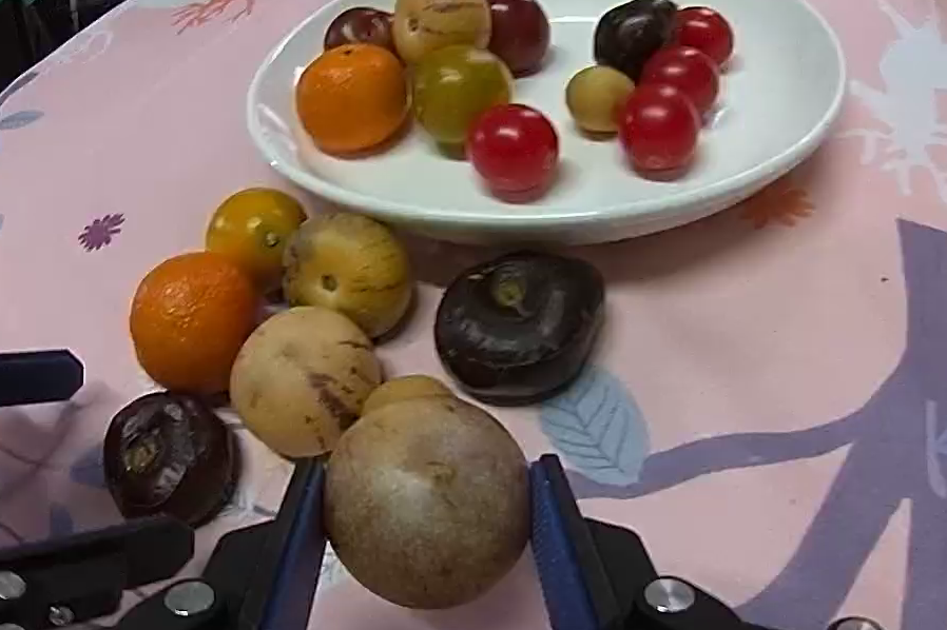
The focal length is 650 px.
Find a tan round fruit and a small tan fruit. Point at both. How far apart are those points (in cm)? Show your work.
Tan round fruit: at (303, 376), depth ≈ 16.3 cm
Small tan fruit: at (344, 262), depth ≈ 18.9 cm
Offset across the image ≈ 3.2 cm
Depth offset = 18.9 − 16.3 = 2.6 cm
Distance = √(offset across the image² + depth offset²) = √(3.2² + 2.6²) = 4.1 cm
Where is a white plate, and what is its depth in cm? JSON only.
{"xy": [784, 81], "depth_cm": 23.3}
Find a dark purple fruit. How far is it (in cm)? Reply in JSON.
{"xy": [168, 452], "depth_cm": 16.7}
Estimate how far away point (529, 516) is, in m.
0.113
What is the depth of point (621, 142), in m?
0.215
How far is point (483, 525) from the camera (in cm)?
10.5
